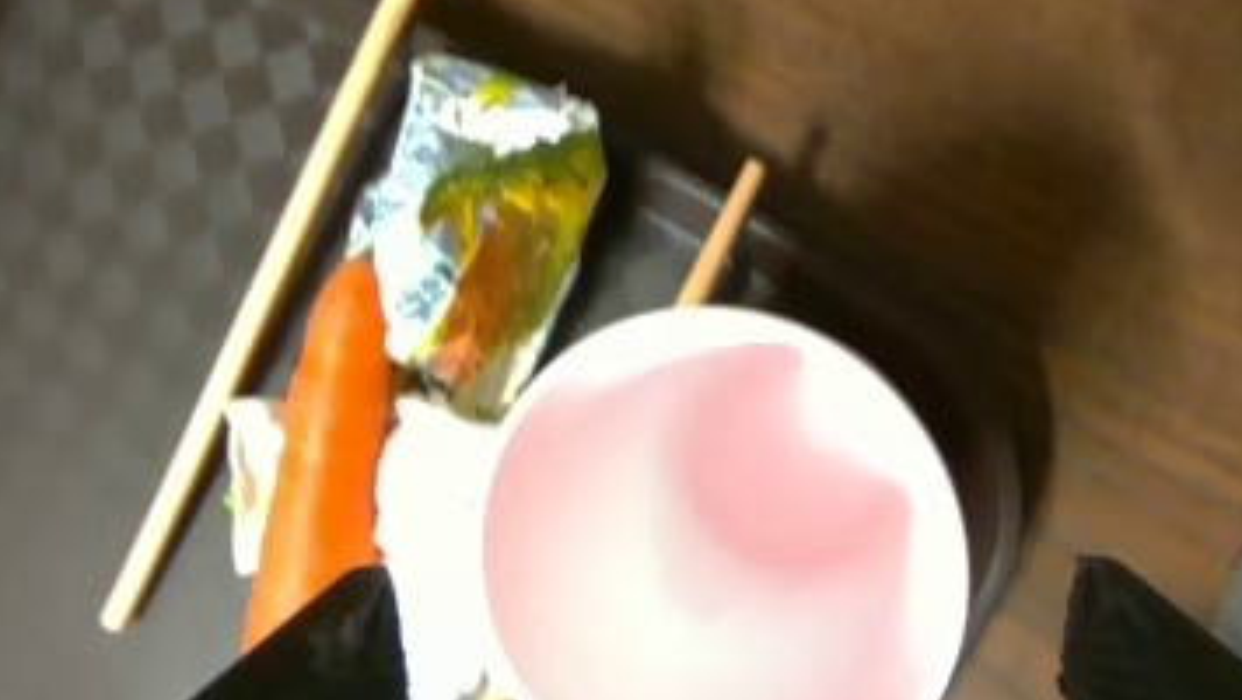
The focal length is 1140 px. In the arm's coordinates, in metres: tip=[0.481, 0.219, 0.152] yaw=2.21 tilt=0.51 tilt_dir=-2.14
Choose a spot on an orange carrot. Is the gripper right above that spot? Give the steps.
Orange carrot: pixel (316, 547)
Spot straight below the gripper: (885, 440)
Gap right in the image ≈ -0.123 m
Gap up in the image ≈ -0.026 m
Image right, in the arm's axes = (cos(yaw), sin(yaw)) = (cos(2.21), sin(2.21)) = (-0.597, 0.803)
Image up, in the arm's axes = (-sin(yaw), cos(yaw)) = (-0.803, -0.597)
Move = gap right * image right + gap up * image up = -0.123 * (-0.597, 0.803) + (-0.026) * (-0.803, -0.597) = (0.094, -0.083) m
Target = tip + move = (0.481, 0.219) + (0.094, -0.083) = (0.575, 0.136) m
Distance to move = sqrt(0.094^2 + (-0.083)^2) = 0.125 m
Lined up (within 0.02 m)? 0.125 >= 0.02, so no
